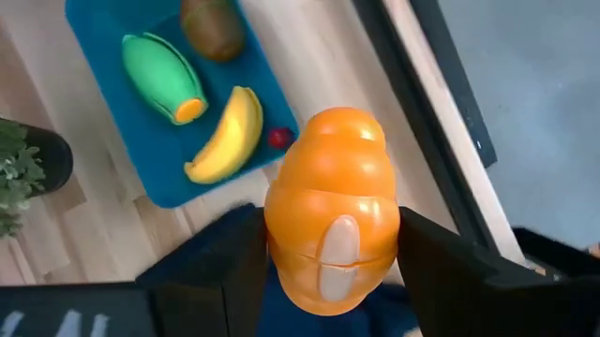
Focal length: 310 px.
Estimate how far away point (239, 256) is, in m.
0.070
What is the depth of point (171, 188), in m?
0.248
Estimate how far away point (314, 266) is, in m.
0.084
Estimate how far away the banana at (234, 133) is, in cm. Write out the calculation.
True size ≈ 8.7 cm
Endpoints: (202, 184), (257, 99)
Apparent size = √((257 − 202)² + (184 − 99)²) = 101 px
Distance from the camera = focal length × true size ÷ apparent size = 310 × 8.7 ÷ 101 = 26.7 cm
